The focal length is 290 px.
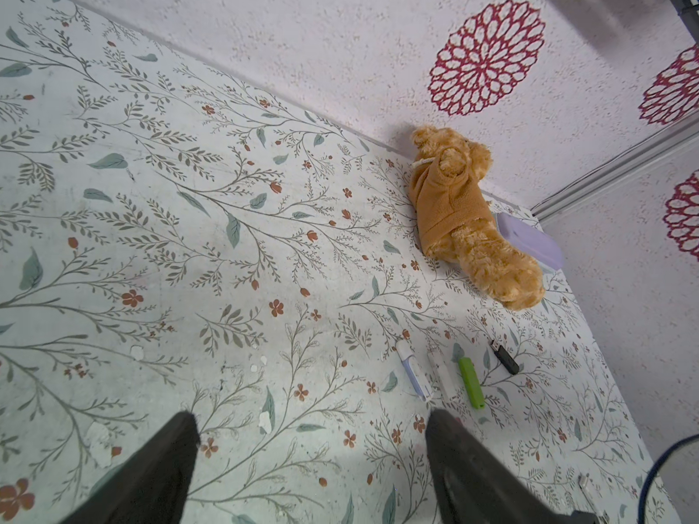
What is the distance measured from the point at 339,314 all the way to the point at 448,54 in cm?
42.0

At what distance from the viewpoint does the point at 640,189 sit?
28.57 inches

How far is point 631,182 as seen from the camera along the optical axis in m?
0.739

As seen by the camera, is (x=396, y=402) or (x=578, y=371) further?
(x=578, y=371)

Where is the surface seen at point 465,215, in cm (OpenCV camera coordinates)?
(15.6, -6.0, 42.3)

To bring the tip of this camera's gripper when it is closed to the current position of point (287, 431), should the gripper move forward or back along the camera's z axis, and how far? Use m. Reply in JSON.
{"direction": "forward", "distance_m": 0.162}

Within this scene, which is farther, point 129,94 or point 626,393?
point 626,393

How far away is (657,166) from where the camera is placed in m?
0.703

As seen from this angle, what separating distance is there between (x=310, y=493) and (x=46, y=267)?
0.273 m

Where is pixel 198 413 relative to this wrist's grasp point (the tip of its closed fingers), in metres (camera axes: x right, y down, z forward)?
(-0.111, 0.064, 0.129)

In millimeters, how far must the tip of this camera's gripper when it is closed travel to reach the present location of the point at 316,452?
204

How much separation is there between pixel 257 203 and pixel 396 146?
0.361 m

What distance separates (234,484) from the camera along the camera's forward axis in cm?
21.7

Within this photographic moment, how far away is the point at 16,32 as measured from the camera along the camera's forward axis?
0.265 m

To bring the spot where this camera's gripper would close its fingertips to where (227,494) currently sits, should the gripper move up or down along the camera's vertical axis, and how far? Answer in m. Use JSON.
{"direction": "down", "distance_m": 0.112}

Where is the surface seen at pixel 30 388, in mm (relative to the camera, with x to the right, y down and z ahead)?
(-213, 79, 174)

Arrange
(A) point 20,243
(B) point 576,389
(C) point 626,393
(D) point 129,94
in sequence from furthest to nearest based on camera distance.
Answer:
(C) point 626,393
(B) point 576,389
(D) point 129,94
(A) point 20,243

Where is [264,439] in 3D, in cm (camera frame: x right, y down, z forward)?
(-7.4, 14.1, 24.4)

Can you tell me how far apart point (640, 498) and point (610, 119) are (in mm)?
627

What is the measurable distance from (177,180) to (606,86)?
72.0cm

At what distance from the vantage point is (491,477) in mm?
67

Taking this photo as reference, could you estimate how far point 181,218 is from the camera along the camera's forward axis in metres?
0.285

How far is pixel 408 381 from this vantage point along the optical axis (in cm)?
36.2

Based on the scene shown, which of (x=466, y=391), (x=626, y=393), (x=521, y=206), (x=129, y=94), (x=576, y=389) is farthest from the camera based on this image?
(x=521, y=206)

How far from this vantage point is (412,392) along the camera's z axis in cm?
35.9

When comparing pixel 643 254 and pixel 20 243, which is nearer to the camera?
pixel 20 243

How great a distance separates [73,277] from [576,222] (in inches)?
39.49
